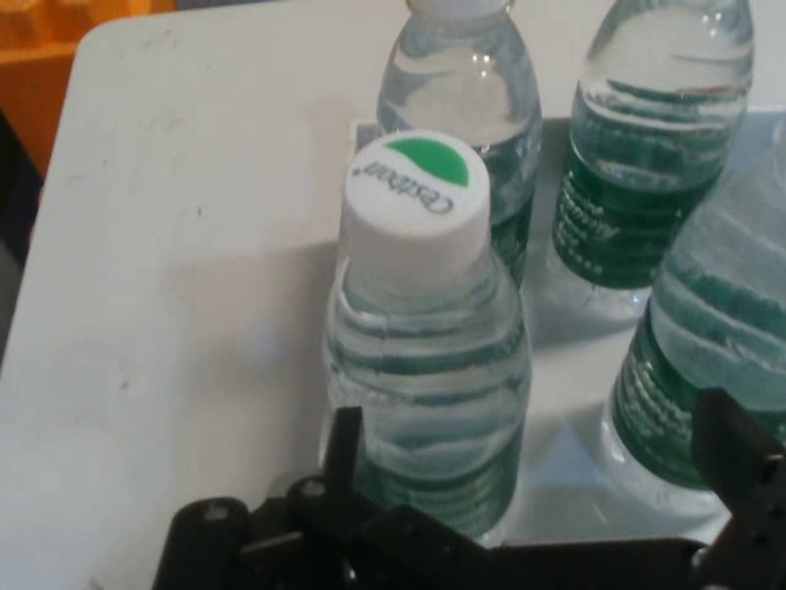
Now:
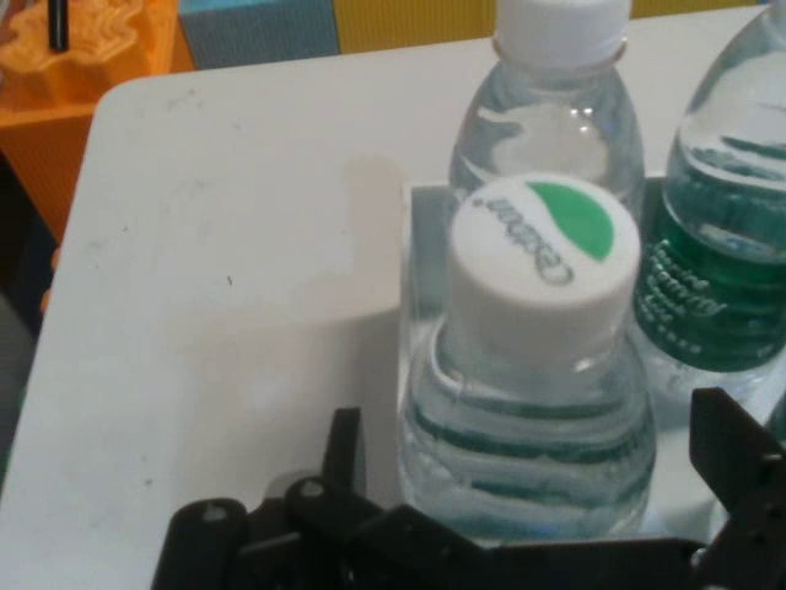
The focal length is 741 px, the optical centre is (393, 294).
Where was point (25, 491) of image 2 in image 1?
[19, 390]
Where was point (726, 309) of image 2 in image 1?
[619, 232]
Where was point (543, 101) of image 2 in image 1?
[448, 49]
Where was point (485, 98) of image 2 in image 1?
[402, 50]
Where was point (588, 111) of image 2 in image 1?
[487, 57]
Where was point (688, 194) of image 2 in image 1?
[583, 132]
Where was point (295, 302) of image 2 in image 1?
[260, 231]
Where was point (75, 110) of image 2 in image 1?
[58, 49]
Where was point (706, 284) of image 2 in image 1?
[601, 211]
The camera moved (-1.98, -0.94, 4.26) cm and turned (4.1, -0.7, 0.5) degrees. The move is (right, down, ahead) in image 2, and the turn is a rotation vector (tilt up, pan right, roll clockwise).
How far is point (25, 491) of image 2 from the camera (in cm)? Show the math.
In image 1: (19, 390)
Lens distortion: small
Corrected for the turn = (19, 390) rotated by (-4.1, 0.7, -0.5) degrees = (27, 447)
Shift in y = 447 − 491 = -44 px
Pixels from centre = 447 − 294 = 153 px
Depth = (focal length × move down − pixels from centre × move ahead) ÷ shift = (741 × (-0.94) − 153 × 4.26) ÷ (-44) = (-696.54 − 651.78) ÷ (-44) = -1348.32 ÷ (-44) = 30.6 cm
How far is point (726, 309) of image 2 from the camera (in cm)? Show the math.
In image 1: (619, 232)
Lens distortion: small
Corrected for the turn = (619, 232) rotated by (-4.1, 0.7, -0.5) degrees = (628, 283)
Shift in x = 628 − 726 = -98 px
Pixels from centre = 628 − 393 = 235 px
Depth = (focal length × move right − pixels from centre × move ahead) ÷ shift = (741 × (-1.98) − 235 × 4.26) ÷ (-98) = (-1467.18 − 1001.1) ÷ (-98) = -2468.28 ÷ (-98) = 25.2 cm
